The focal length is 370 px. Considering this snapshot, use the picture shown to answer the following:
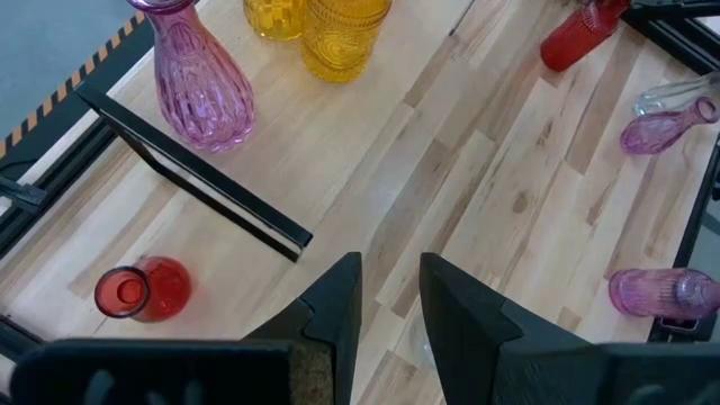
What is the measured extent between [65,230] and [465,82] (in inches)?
21.21

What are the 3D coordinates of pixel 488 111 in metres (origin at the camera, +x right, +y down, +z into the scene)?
(0.186, -0.138, 0.533)

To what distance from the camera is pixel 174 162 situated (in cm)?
26.6

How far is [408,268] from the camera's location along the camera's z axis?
461 mm

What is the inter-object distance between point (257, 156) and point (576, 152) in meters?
0.481

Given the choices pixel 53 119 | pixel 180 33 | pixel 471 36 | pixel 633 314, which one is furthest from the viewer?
pixel 53 119

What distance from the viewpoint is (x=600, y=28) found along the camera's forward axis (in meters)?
0.493

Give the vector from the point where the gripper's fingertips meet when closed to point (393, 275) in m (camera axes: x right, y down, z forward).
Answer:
(0.028, 0.067, 0.346)

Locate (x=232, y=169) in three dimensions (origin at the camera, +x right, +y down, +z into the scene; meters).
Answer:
(-0.107, -0.030, 0.299)

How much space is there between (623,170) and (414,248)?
14.44 inches

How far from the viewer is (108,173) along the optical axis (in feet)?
1.363

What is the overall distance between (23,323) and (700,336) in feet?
2.593

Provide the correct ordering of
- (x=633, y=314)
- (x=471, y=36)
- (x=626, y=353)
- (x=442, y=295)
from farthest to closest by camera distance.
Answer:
1. (x=471, y=36)
2. (x=633, y=314)
3. (x=442, y=295)
4. (x=626, y=353)

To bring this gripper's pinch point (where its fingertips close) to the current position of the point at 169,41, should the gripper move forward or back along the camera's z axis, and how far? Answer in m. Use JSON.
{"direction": "forward", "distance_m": 0.095}

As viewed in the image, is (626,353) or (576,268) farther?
(576,268)

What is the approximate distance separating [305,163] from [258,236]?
0.520ft

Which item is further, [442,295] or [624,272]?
[624,272]

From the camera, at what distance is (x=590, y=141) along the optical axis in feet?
1.828

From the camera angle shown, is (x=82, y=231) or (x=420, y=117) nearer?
(x=82, y=231)

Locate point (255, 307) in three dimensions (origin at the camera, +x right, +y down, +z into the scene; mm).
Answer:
(-122, 117, 416)

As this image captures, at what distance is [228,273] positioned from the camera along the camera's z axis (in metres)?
0.418

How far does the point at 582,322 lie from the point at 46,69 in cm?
165.3

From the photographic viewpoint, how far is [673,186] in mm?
572

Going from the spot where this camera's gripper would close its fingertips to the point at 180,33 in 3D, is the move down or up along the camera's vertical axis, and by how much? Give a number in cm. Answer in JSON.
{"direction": "up", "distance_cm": 11.6}

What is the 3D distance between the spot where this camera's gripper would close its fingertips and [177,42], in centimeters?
18.9

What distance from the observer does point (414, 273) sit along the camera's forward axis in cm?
46.1

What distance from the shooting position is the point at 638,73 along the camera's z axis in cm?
60.8
